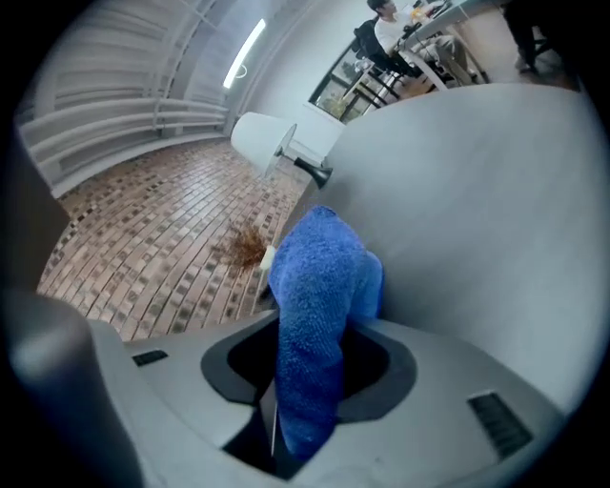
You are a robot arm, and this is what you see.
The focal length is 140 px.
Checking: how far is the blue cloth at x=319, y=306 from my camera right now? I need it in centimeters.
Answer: 8 cm.
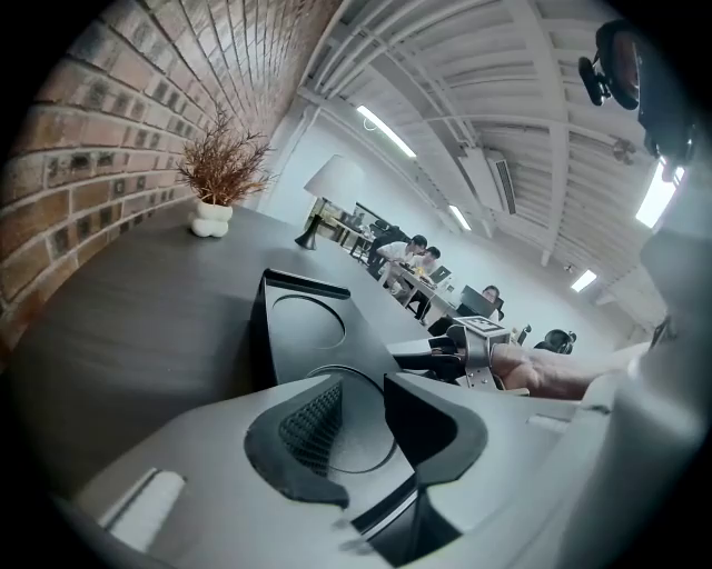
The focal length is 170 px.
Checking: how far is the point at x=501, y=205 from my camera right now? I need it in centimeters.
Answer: 242 cm.
